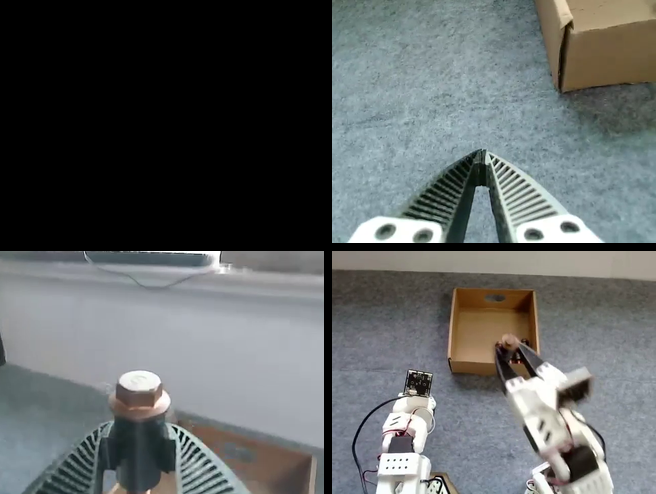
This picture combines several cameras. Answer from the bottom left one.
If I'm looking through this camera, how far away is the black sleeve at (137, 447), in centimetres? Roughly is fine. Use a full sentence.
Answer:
In this image, the depth of the black sleeve at (137, 447) is roughly 11 centimetres.
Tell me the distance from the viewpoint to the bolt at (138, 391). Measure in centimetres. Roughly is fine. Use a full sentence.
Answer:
Relative to the camera, the bolt at (138, 391) sits at a depth of 10 centimetres.
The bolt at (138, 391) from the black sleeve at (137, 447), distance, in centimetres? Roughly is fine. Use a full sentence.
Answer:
A straight line from the bolt at (138, 391) to the black sleeve at (137, 447) would be 2 centimetres long.
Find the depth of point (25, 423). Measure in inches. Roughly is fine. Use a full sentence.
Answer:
Point (25, 423) lies at roughly 22 inches from the camera.
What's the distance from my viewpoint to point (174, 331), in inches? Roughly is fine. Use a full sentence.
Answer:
Point (174, 331) lies at roughly 21 inches from the camera.
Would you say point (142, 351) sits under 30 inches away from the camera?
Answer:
Yes
